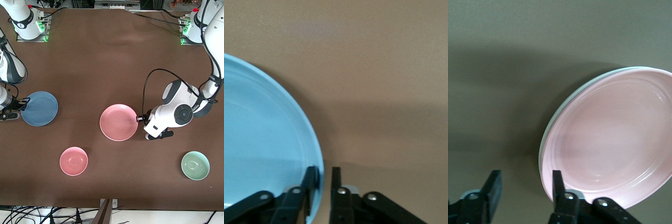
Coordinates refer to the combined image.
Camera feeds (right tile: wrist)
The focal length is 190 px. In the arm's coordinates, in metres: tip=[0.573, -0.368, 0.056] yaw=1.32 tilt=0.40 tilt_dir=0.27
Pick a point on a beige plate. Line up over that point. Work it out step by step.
Beige plate: pixel (616, 136)
Spot straight below the gripper: (518, 142)
Gap right in the picture ≈ 0.123 m
Gap up in the picture ≈ -0.007 m, ignoring height (the point only appears above the landing spot because of the viewpoint)
Picture right, in the arm's axes = (cos(yaw), sin(yaw)) = (cos(1.32), sin(1.32)) = (0.248, 0.969)
Picture up, in the arm's axes = (-sin(yaw), cos(yaw)) = (-0.969, 0.248)
Move = gap right · picture right + gap up · picture up = 0.123 · (0.248, 0.969) + (-0.007) · (-0.969, 0.248) = (0.037, 0.117) m
Target = tip + move = (0.573, -0.368) + (0.037, 0.117) = (0.610, -0.251) m
Distance to move = √(0.037² + 0.117²) = 0.123 m
Already lined up (within 0.02 m)? 0.123 ≥ 0.02, so no
